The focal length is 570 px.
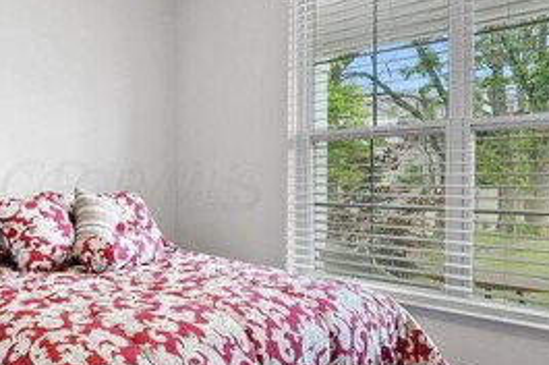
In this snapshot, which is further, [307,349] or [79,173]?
[79,173]

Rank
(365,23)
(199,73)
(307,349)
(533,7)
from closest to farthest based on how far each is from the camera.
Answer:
1. (307,349)
2. (533,7)
3. (365,23)
4. (199,73)

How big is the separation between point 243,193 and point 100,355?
2.38 metres

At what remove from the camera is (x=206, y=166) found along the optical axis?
153 inches

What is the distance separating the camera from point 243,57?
145 inches

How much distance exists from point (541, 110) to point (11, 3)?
267 cm

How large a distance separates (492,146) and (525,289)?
63 cm

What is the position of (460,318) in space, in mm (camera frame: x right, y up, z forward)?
(794, -615, 2882)

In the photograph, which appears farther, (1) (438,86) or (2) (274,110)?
(2) (274,110)

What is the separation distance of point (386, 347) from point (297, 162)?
144 cm

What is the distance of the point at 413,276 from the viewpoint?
307 cm

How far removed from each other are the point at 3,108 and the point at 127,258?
1256mm

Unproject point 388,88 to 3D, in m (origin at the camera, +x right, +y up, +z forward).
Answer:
(0.54, 0.48, 3.17)

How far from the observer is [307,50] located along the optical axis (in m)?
3.44

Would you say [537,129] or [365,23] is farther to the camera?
[365,23]

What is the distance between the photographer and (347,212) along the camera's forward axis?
3317 mm

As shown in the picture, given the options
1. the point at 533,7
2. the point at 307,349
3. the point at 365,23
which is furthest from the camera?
the point at 365,23

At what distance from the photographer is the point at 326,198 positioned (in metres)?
3.39

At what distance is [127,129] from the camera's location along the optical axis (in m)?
3.73

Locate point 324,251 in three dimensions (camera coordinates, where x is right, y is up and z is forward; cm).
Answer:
(24, -39, 339)

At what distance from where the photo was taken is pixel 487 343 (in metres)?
2.80

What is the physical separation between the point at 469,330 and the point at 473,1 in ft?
4.83

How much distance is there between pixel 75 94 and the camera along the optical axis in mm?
3397
